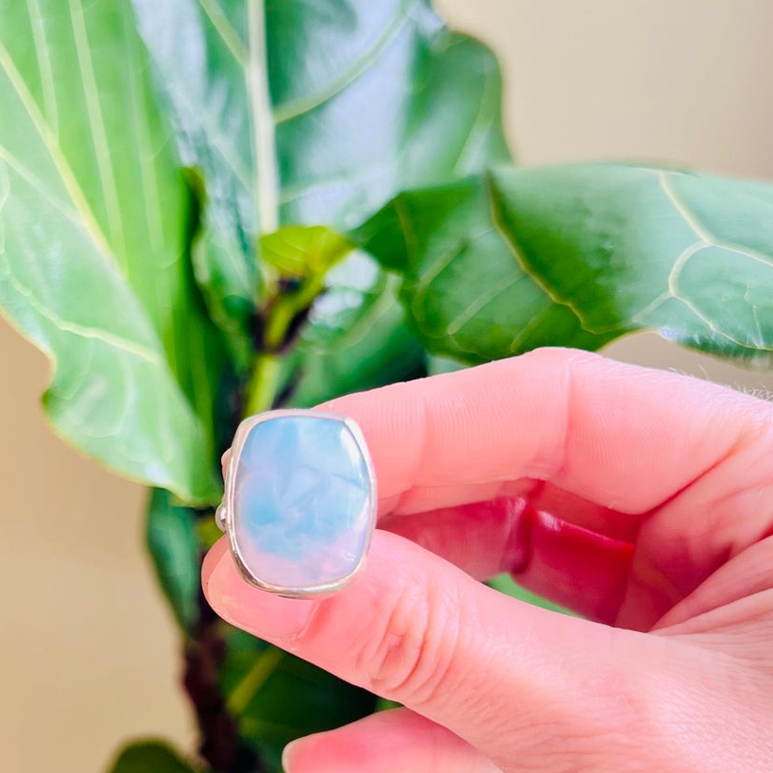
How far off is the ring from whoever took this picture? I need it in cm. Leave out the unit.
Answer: 19.9
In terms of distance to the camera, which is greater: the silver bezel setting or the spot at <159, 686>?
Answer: spot at <159, 686>
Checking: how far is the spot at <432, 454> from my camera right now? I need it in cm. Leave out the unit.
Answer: 24.3
